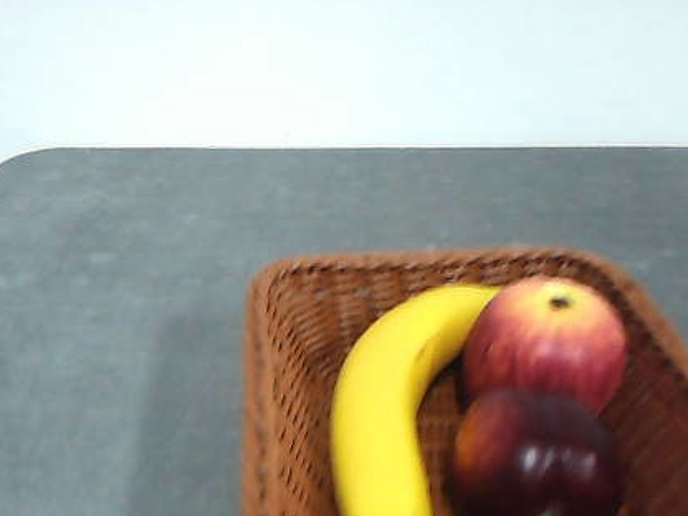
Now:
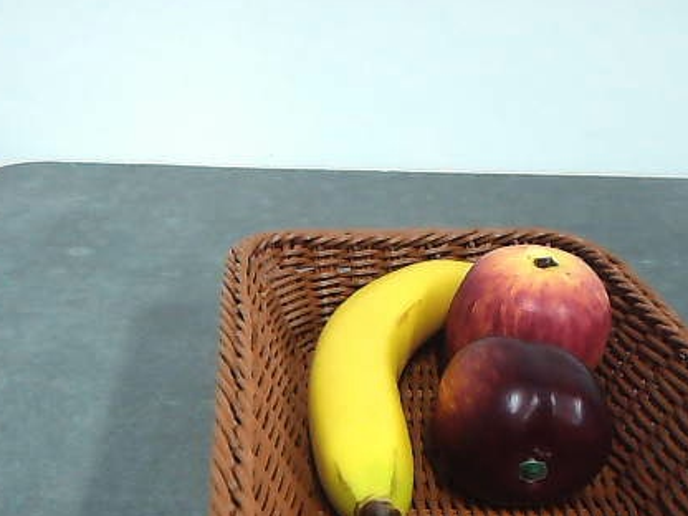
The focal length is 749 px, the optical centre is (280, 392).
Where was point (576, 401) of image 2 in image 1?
[589, 456]
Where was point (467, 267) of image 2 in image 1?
[484, 296]
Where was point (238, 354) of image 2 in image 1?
[262, 410]
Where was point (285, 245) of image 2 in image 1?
[303, 272]
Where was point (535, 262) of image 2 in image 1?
[550, 303]
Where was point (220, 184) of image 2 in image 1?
[236, 171]
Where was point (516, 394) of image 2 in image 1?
[531, 451]
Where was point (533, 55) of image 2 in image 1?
[555, 27]
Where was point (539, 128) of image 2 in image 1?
[561, 101]
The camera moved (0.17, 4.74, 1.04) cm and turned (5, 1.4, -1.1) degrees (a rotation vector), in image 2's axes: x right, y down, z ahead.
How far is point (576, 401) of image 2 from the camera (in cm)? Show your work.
In image 1: (589, 456)
Lens distortion: small
Corrected for the turn = (589, 456) rotated by (-5, -1.4, 1.1) degrees = (569, 527)
Disparity in y = 527 - 401 = 126 px
Pixels from centre = 527 - 392 = 135 px
Depth = (focal length * move down - pixels from centre * move ahead) / disparity = (749 * 4.74 - 135 * 1.04) / 126 = (3550.26 - 140.4) / 126 = 3409.86 / 126 = 27.1 cm
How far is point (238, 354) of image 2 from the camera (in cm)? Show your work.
In image 1: (262, 410)
Lens distortion: small
Corrected for the turn = (262, 410) rotated by (-5, -1.4, 1.1) degrees = (243, 475)
Disparity in y = 475 - 354 = 121 px
Pixels from centre = 475 - 392 = 83 px
Depth = (focal length * move down - pixels from centre * move ahead) / disparity = (749 * 4.74 - 83 * 1.04) / 121 = (3550.26 - 86.32) / 121 = 3463.94 / 121 = 28.6 cm
